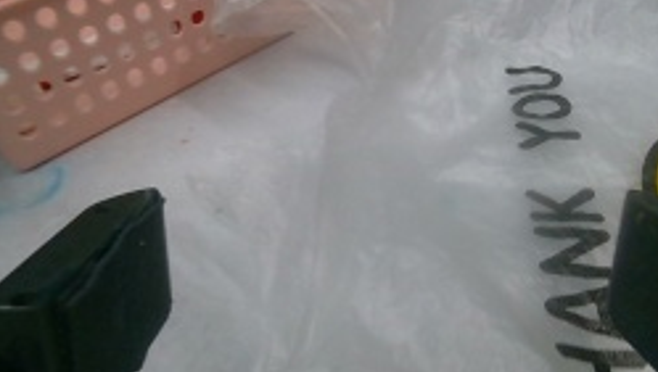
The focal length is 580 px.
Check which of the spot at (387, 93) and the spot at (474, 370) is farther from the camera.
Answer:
the spot at (387, 93)
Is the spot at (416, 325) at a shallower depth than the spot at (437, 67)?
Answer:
yes
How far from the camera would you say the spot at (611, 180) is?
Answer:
23.9 centimetres
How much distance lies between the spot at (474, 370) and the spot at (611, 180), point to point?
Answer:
11.1 centimetres
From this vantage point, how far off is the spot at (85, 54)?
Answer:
27.5 centimetres
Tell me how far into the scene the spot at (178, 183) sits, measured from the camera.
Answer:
26.9 centimetres
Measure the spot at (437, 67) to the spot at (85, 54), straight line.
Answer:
18.2 centimetres
